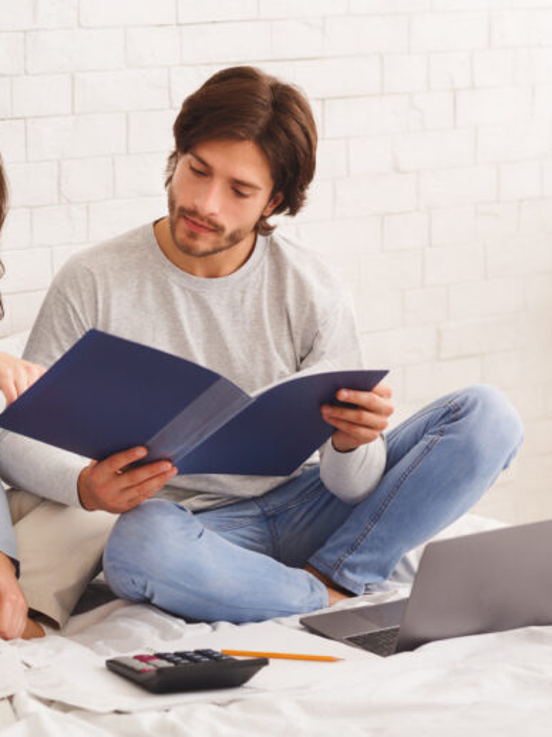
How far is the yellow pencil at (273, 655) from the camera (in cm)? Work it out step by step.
Edges: (221, 652), (341, 660)
Actual size parallel to the image plane ~ 18.3 cm
Size in the image = sqrt((341 - 221)**2 + (660 - 652)**2) = 120 px
Focal length ~ 3020 px
Depth = focal length * actual size / size in the image = 3020 * 18.3 / 120 = 460.6 cm
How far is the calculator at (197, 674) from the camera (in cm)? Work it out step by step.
Edges: (108, 670), (268, 659)
Actual size parallel to the image plane ~ 23.6 cm
Size in the image = sqrt((268 - 108)**2 + (670 - 659)**2) = 160 px
Depth = focal length * actual size / size in the image = 3020 * 23.6 / 160 = 445.4 cm
